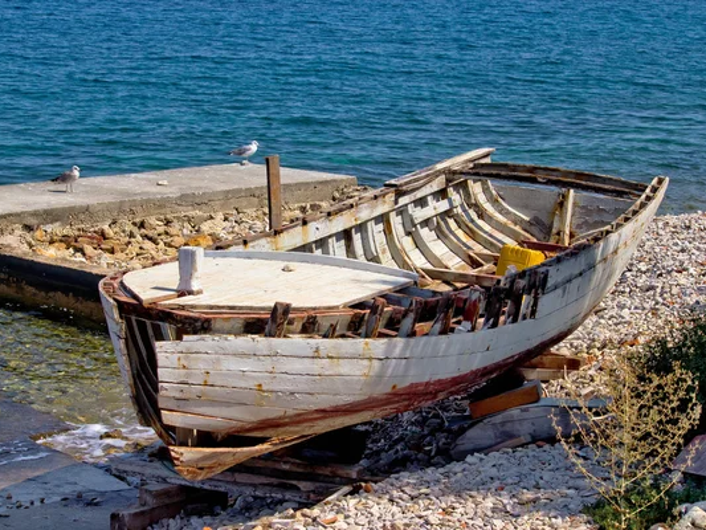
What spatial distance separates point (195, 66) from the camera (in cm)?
4660

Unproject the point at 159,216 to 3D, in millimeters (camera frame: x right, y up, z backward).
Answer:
(-3172, 793, -17929)

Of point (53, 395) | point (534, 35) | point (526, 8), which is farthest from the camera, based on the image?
point (526, 8)

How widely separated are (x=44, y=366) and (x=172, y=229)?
533cm

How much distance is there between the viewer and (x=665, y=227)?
18699 millimetres

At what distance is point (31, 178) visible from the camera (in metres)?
25.8

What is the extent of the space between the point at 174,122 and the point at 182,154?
17.0 feet

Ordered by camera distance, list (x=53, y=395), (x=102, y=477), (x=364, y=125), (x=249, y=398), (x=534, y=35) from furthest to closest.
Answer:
1. (x=534, y=35)
2. (x=364, y=125)
3. (x=53, y=395)
4. (x=102, y=477)
5. (x=249, y=398)

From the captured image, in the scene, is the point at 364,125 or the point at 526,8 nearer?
the point at 364,125

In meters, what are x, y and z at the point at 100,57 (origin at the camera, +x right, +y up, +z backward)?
(-11.09, 9.08, -47.88)

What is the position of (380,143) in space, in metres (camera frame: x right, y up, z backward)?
(0.77, 3.36, -30.37)

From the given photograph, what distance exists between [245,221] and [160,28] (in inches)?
1769

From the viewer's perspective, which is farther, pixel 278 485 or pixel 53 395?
pixel 53 395

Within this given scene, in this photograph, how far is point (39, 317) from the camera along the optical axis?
548 inches

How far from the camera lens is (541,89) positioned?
4156 centimetres

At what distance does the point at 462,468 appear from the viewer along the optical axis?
27.1 feet

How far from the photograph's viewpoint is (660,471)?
708 cm

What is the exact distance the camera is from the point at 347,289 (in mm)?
8625

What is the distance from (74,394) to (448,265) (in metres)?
4.37

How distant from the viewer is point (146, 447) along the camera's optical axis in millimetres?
10087

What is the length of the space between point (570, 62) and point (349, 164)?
2504 cm

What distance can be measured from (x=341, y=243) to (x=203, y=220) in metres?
7.34

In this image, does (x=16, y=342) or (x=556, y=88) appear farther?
(x=556, y=88)
